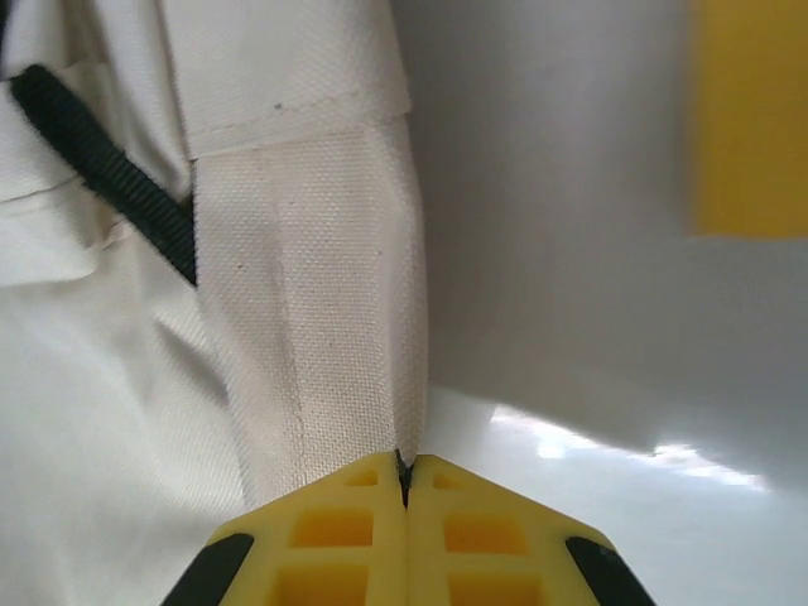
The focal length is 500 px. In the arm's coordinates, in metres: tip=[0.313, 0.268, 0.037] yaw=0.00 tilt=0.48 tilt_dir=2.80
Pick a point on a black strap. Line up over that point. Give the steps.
Black strap: pixel (54, 110)
Going straight down, the gripper lands at: (452, 421)
Offset right in the picture ≈ -0.073 m
Offset up in the picture ≈ 0.068 m
Picture right, in the arm's axes = (cos(yaw), sin(yaw)) = (cos(0.00), sin(0.00)) = (1.000, 0.000)
Picture up, in the arm's axes = (-sin(yaw), cos(yaw)) = (0.000, 1.000)
Move = offset right · picture right + offset up · picture up = -0.073 · (1.000, 0.000) + 0.068 · (0.000, 1.000) = (-0.073, 0.068) m
New position = tip + move = (0.313, 0.268) + (-0.073, 0.068) = (0.240, 0.336) m
Distance to move = √((-0.073)² + 0.068²) = 0.100 m
Lined up already (within 0.02 m)? 0.100 ≥ 0.02, so no
